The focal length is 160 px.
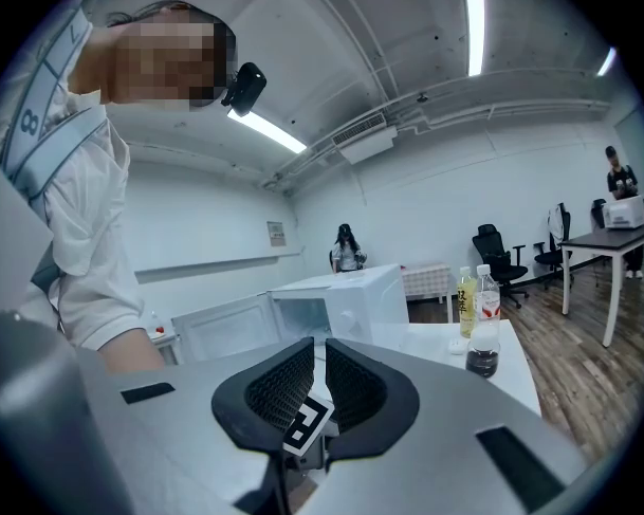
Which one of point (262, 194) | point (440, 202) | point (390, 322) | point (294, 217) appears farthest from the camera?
point (294, 217)

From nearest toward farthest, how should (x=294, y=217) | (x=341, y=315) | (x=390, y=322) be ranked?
(x=341, y=315), (x=390, y=322), (x=294, y=217)

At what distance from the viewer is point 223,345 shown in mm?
454

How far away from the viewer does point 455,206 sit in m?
2.03

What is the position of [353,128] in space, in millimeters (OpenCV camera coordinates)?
(465, -1854, 1915)

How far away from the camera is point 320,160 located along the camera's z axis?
2637 mm

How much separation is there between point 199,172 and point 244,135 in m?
0.94

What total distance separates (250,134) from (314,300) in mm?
2595

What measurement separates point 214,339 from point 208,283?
2050 millimetres

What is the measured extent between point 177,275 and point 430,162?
4175 millimetres

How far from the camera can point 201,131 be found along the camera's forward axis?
1526mm

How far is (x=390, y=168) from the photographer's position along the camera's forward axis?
8.115 feet

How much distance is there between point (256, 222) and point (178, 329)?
2.70 metres

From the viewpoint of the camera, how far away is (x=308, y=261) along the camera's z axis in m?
3.56

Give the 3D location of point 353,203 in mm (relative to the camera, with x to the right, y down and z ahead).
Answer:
(600, -1017, 2900)

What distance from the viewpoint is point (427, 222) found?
2.29 m

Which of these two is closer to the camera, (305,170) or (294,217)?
(305,170)

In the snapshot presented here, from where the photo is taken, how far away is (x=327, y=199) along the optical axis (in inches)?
124.91

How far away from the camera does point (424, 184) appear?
2.24 meters

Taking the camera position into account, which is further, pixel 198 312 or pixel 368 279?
pixel 198 312

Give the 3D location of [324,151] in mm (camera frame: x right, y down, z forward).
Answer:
(45, -1818, 2456)

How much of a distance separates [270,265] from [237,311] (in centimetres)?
253.1

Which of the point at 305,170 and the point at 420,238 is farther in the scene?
the point at 305,170
